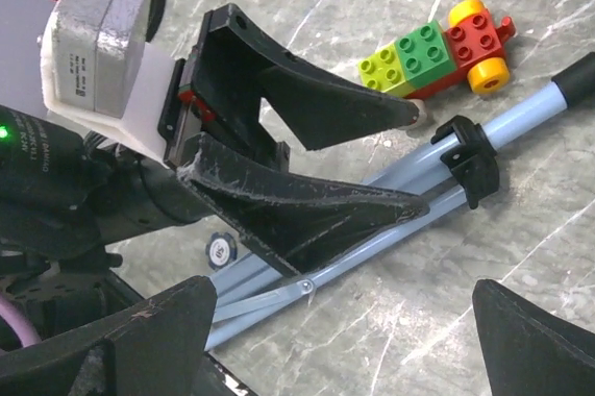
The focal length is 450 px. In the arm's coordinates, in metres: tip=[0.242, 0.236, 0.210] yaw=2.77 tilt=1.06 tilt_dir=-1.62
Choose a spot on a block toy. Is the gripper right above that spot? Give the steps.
Block toy: at (437, 56)
Where the gripper would land: (490, 282)
Offset right in the picture ≈ -0.016 m
Offset up in the picture ≈ 0.149 m
Picture right, in the arm's axes = (cos(yaw), sin(yaw)) = (cos(2.77), sin(2.77)) = (-0.932, 0.363)
Picture up, in the arm's axes = (-sin(yaw), cos(yaw)) = (-0.363, -0.932)
Move = offset right · picture right + offset up · picture up = -0.016 · (-0.932, 0.363) + 0.149 · (-0.363, -0.932) = (-0.039, -0.145) m
Goal = tip + move = (0.242, 0.236) + (-0.039, -0.145) = (0.203, 0.091) m
Length of the move = √((-0.039)² + (-0.145)²) = 0.150 m
Lined up (within 0.02 m)? 0.150 ≥ 0.02, so no
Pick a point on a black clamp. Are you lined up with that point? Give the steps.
Black clamp: at (471, 163)
Where the gripper would land: (490, 282)
Offset right in the picture ≈ 0.001 m
Offset up in the picture ≈ 0.077 m
Picture right, in the arm's axes = (cos(yaw), sin(yaw)) = (cos(2.77), sin(2.77)) = (-0.932, 0.363)
Picture up, in the arm's axes = (-sin(yaw), cos(yaw)) = (-0.363, -0.932)
Move = offset right · picture right + offset up · picture up = 0.001 · (-0.932, 0.363) + 0.077 · (-0.363, -0.932) = (-0.029, -0.071) m
Goal = tip + move = (0.242, 0.236) + (-0.029, -0.071) = (0.213, 0.165) m
Length of the move = √((-0.029)² + (-0.071)²) = 0.077 m
Lined up (within 0.02 m)? 0.077 ≥ 0.02, so no
